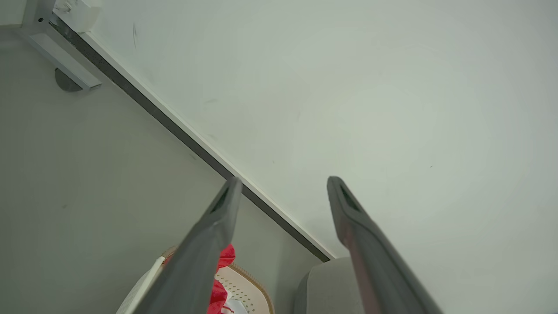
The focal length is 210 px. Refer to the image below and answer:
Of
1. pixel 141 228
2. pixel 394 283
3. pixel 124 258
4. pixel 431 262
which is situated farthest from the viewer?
pixel 431 262

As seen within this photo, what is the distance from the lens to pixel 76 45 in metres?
0.58

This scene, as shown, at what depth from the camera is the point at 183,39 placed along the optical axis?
0.56m

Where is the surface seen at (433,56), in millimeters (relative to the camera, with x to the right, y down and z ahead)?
(380, -275, 514)

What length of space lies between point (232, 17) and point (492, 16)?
0.61 metres

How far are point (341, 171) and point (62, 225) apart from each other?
0.72 meters

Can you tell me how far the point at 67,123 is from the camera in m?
0.48

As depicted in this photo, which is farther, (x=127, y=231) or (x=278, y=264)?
(x=278, y=264)

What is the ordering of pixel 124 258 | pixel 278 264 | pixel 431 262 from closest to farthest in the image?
pixel 124 258, pixel 278 264, pixel 431 262

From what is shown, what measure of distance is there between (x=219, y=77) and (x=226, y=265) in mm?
496

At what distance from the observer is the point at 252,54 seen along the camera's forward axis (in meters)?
0.56

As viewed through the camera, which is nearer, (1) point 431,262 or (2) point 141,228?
(2) point 141,228

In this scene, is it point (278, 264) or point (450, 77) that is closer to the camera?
point (450, 77)

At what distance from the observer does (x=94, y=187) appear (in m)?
0.46

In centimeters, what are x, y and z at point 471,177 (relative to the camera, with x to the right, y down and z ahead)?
(63.2, 3.5, 68.1)

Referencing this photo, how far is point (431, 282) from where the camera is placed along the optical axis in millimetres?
1013

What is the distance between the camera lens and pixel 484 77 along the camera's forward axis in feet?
1.71

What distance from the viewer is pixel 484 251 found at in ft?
2.81

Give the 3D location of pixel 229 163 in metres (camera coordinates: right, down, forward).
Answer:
(-0.179, -0.012, 0.765)

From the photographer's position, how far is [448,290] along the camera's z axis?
3.408 ft

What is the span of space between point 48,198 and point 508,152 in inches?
46.09

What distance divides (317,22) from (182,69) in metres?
0.39

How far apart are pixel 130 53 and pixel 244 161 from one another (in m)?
0.46
